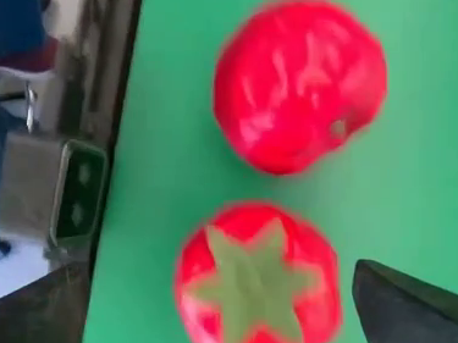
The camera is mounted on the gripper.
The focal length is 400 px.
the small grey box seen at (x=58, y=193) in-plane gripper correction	left 62 millimetres and up 7 millimetres
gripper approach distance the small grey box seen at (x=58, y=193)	58 millimetres
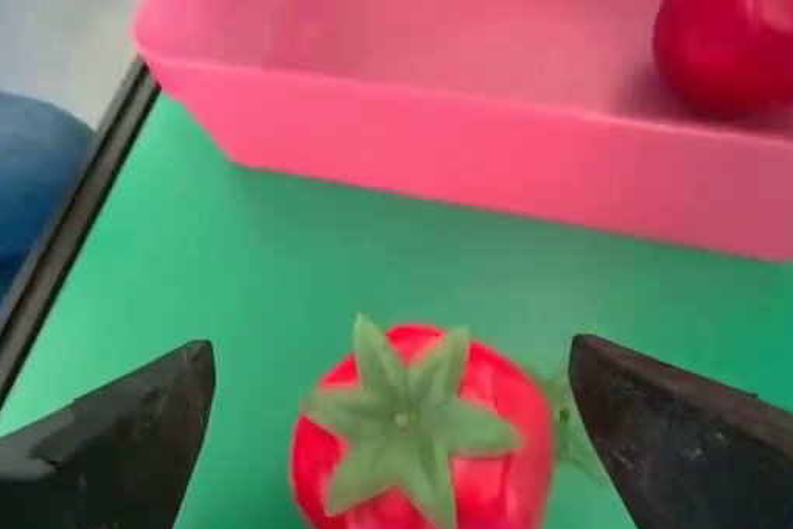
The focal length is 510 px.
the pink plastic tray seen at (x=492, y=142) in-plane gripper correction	right 37 millimetres and up 42 millimetres
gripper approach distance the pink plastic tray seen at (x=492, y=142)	62 millimetres
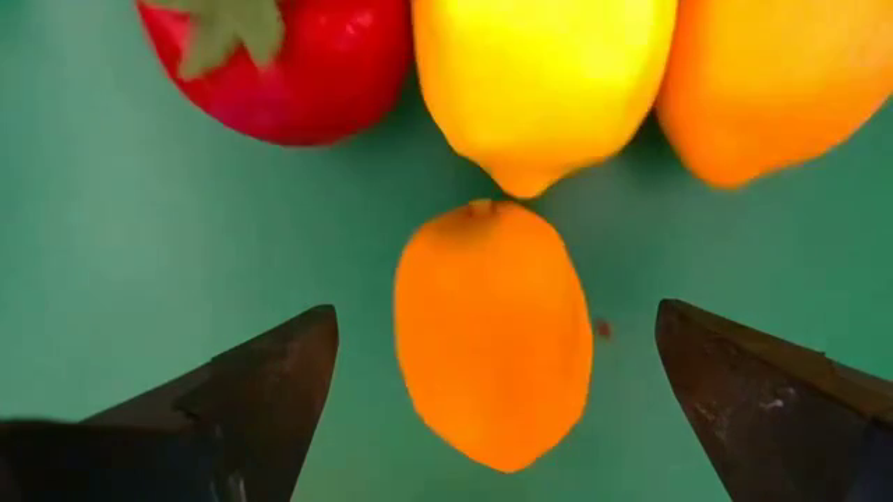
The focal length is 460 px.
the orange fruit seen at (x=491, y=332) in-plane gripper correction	right 2 millimetres and down 7 millimetres
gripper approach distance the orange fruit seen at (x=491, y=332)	10 millimetres
